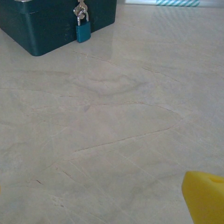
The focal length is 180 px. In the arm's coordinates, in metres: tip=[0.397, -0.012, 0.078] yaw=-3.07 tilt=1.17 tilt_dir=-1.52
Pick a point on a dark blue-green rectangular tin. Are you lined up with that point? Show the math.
Dark blue-green rectangular tin: pixel (44, 25)
Where the gripper would land if lowered vertically: (88, 211)
Offset right in the image ≈ -0.056 m
Offset up in the image ≈ 0.210 m
Image right, in the arm's axes = (cos(yaw), sin(yaw)) = (cos(-3.07), sin(-3.07)) = (-0.997, -0.072)
Image up, in the arm's axes = (-sin(yaw), cos(yaw)) = (0.072, -0.997)
Move = offset right · image right + offset up · image up = -0.056 · (-0.997, -0.072) + 0.210 · (0.072, -0.997) = (0.071, -0.205) m
New position = tip + move = (0.397, -0.012) + (0.071, -0.205) = (0.468, -0.217) m
Length of the move = √(0.071² + (-0.205)²) = 0.217 m
Lined up (within 0.02 m)? 0.217 ≥ 0.02, so no
